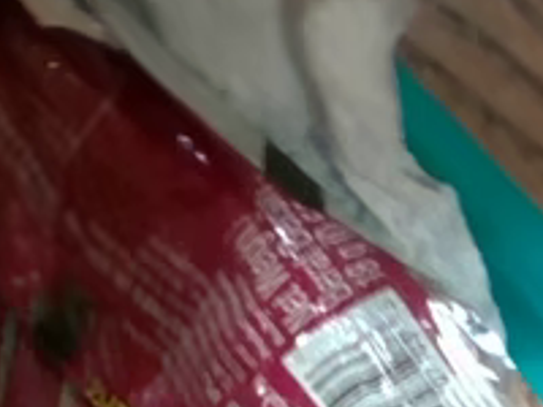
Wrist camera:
**Distance of the point at (443, 12) from the lens?
a) 210 mm
b) 363 mm
c) 121 mm
d) 630 mm**
c

**Kindly provide the distance between the point at (166, 199) and the point at (223, 318).**
16 mm.

**At what distance from the camera does the point at (185, 4) appear?
a) 55 mm
b) 32 mm
c) 168 mm
d) 96 mm**
d

**How far is the point at (443, 12) located from the point at (185, 4)?
a) 40 mm
b) 11 mm
c) 21 mm**
a

**Can you tell how far the point at (166, 199) is from the camera?
a) 101 mm
b) 219 mm
c) 478 mm
d) 46 mm**
a

**Checking: how far is the point at (256, 9) from the point at (120, 278)?
a) 19 mm
b) 57 mm
c) 33 mm**
c

